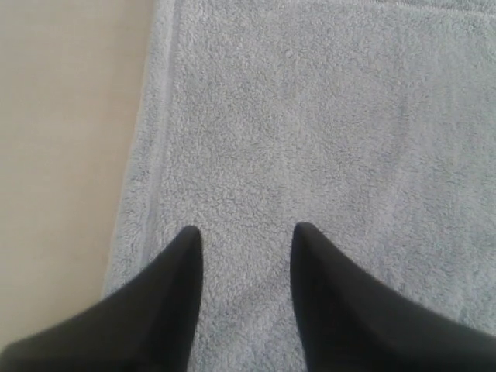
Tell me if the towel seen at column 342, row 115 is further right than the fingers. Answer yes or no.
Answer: Yes
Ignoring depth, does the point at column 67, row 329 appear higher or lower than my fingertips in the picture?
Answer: In the picture, the point at column 67, row 329 appears lower than the fingertips.
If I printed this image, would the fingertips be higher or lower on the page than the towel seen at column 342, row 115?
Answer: In the image, the fingertips appear lower than the towel seen at column 342, row 115.
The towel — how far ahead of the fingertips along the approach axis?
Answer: About 15.2 cm.
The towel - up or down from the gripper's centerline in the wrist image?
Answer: The gripper should go up.
